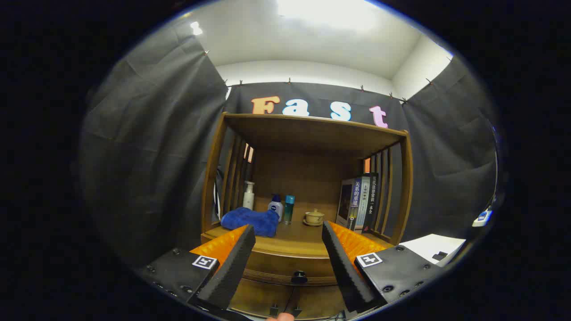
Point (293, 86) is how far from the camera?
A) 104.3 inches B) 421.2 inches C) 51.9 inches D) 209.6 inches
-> C) 51.9 inches
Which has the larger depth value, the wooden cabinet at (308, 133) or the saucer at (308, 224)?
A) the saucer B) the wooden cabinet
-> A) the saucer
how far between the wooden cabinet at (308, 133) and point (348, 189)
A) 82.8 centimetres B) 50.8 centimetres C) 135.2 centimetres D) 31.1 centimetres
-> D) 31.1 centimetres
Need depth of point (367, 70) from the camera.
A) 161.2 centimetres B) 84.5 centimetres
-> A) 161.2 centimetres
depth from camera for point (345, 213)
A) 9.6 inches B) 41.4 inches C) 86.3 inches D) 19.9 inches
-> D) 19.9 inches
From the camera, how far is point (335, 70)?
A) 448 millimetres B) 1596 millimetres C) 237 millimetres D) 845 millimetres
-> B) 1596 millimetres
